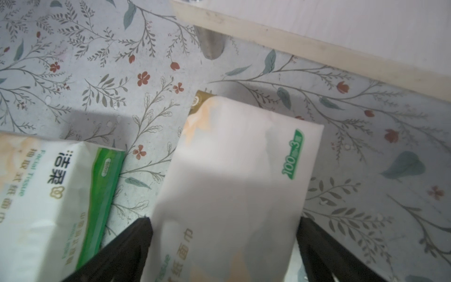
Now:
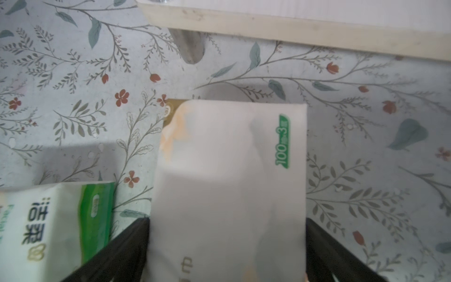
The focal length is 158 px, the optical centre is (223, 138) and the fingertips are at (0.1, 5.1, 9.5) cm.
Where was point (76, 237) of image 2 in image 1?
[87, 189]
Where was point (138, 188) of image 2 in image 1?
[143, 161]
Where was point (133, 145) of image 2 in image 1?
[146, 123]
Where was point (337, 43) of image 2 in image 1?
[343, 66]
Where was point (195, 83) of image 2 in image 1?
[210, 77]
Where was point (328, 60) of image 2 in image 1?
[340, 79]
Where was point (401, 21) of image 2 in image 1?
[405, 57]
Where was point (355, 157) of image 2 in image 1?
[346, 176]
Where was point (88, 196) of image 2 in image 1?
[102, 158]
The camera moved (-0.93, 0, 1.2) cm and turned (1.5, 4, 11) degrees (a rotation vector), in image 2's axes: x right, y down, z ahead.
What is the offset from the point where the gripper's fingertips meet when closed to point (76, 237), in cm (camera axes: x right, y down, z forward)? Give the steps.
Match in image 1: (87, 189)
Lens distortion: small, but non-square pixels can throw off triangulation
Depth ≈ 10.7 cm
Right of the camera ≈ -10.0 cm
Down from the camera ≈ 6.3 cm
From the fingertips = (right, down, depth) - fingertips = (-10.0, 6.3, 10.7) - (0.1, 5.1, 9.5) = (-10.1, 1.2, 1.2) cm
Between the fingers? no
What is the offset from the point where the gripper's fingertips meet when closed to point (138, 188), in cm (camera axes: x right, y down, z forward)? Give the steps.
Match in image 1: (143, 161)
Lens distortion: small
Without the rotation = (143, 161) rotated by (-1.5, -4, -11) degrees = (135, 183)
Parallax in y = 183 - 188 = -5 px, too small to triangulate
Depth ≈ 14.6 cm
Right of the camera ≈ -7.9 cm
Down from the camera ≈ 4.3 cm
From the fingertips = (right, down, depth) - fingertips = (-7.9, 4.3, 14.6) - (0.1, 5.1, 9.5) = (-8.0, -0.8, 5.1) cm
Between the fingers? no
